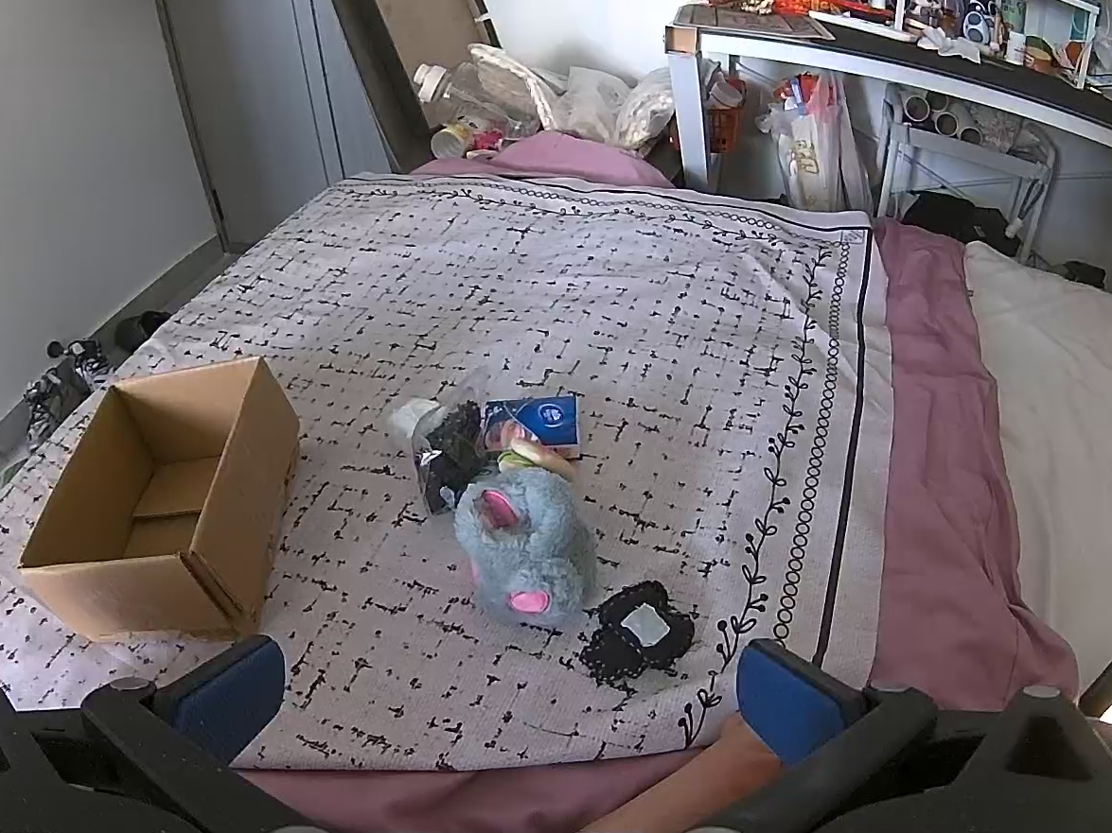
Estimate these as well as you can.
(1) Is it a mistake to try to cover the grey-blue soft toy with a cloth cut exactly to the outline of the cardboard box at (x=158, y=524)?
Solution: No.
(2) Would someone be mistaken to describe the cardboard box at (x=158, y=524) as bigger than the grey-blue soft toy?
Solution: No.
